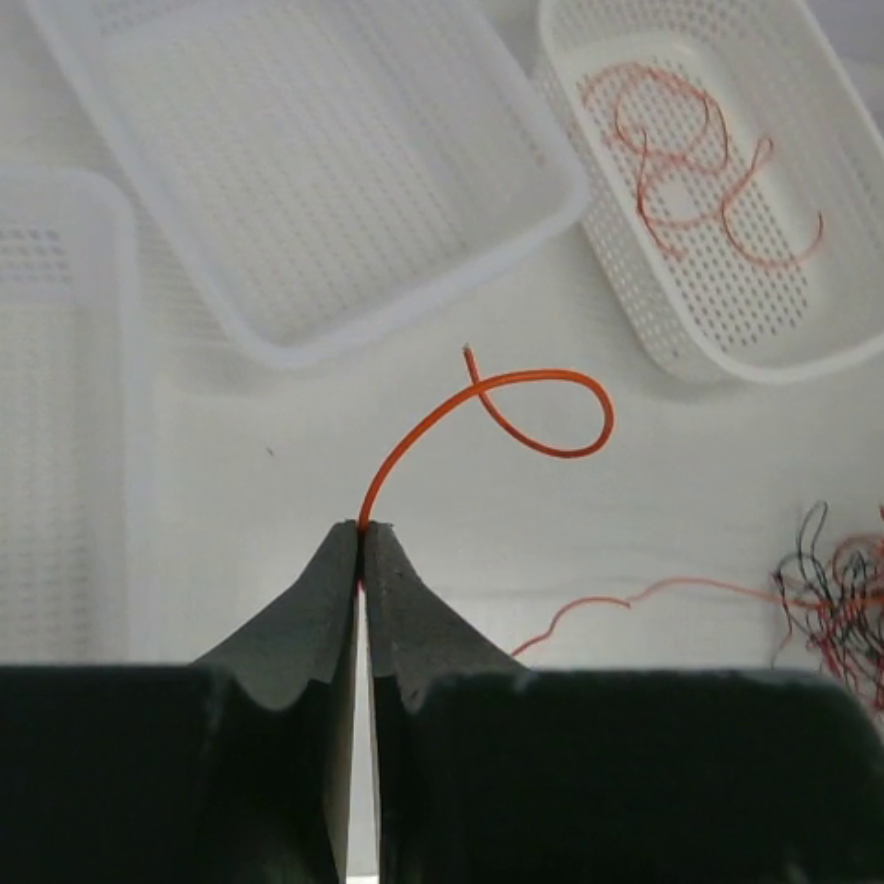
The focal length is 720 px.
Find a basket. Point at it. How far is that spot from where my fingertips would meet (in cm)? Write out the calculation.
Where the fingertips would meet: at (341, 543), depth: about 14.9 cm
Basket: at (715, 314), depth: about 58.9 cm
Forward = object depth - fingertip depth = 58.9 - 14.9 = 44.0 cm
Right of the fingertips: about 30.8 cm
Down from the fingertips: about -14.0 cm
Total distance = sqrt(forward^2 + right^2 + down^2) = sqrt(44.0^2 + 30.8^2 + (-14.0)^2) = 55.5 cm
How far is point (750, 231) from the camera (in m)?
0.613
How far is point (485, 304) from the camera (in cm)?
56.1
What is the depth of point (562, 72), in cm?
51.1
